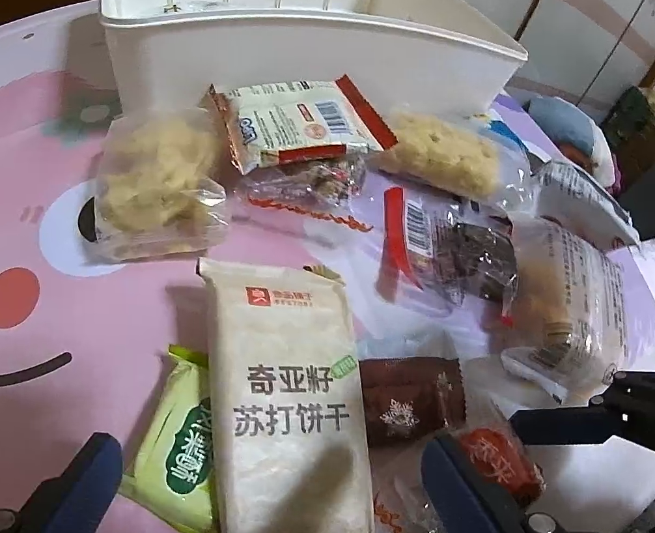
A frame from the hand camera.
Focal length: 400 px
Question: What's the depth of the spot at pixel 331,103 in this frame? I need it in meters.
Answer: 0.207 m

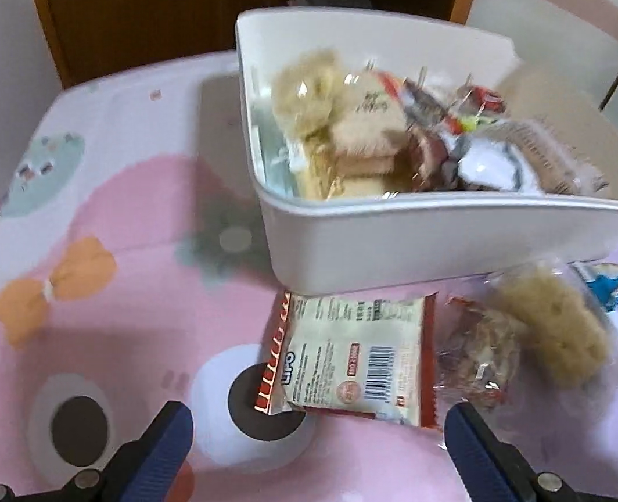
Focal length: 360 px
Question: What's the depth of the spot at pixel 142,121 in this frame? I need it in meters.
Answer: 0.305 m

